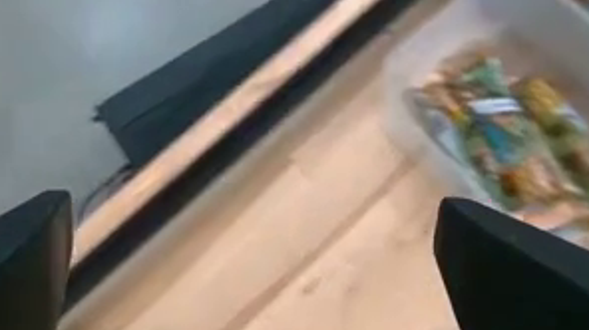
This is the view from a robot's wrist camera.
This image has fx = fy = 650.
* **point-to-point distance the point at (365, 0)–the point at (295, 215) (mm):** 191
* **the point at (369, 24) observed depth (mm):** 544
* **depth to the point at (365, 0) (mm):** 546
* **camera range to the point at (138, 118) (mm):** 907
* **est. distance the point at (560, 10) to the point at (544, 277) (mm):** 448
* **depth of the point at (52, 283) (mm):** 92
